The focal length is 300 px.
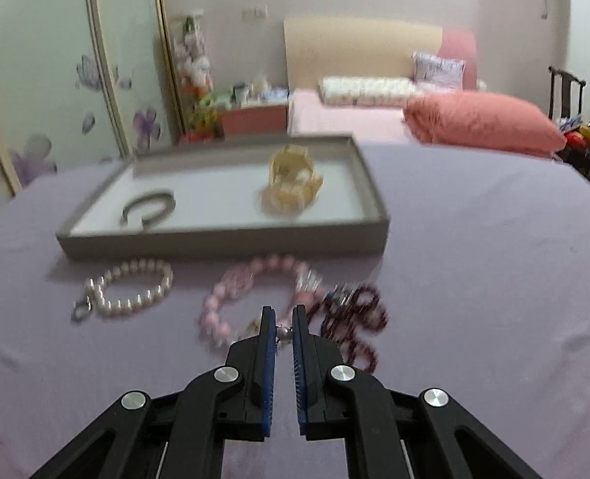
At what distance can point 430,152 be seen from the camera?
0.416m

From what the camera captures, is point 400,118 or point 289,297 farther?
point 400,118

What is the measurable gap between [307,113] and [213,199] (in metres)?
1.421

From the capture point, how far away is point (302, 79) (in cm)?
194.8

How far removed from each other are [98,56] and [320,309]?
1665 millimetres

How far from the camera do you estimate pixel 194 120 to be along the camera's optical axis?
6.549ft

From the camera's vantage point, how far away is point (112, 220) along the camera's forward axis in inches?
12.53

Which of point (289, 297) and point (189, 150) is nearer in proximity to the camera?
point (289, 297)

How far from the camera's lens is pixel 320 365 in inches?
3.21

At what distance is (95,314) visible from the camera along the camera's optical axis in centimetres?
20.9

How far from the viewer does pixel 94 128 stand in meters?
1.170

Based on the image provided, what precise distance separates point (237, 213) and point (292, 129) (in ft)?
4.096

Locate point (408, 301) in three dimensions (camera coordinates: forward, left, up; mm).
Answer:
(208, -84, -45)

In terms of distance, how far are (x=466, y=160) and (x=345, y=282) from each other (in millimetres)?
319

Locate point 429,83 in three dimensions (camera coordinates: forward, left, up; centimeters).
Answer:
(178.4, -96.3, 110.8)

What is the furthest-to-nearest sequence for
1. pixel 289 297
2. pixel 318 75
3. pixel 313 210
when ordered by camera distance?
pixel 318 75, pixel 313 210, pixel 289 297

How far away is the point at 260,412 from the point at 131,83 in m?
1.915

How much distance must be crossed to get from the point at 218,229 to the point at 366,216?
0.462 feet

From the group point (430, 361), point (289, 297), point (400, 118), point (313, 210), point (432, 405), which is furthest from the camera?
point (400, 118)

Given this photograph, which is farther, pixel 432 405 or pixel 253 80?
pixel 253 80

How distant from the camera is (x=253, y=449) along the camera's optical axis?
0.133 meters

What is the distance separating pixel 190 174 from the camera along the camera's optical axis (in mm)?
394

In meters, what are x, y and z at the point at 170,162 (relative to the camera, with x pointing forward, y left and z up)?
(0.405, 0.181, 0.114)
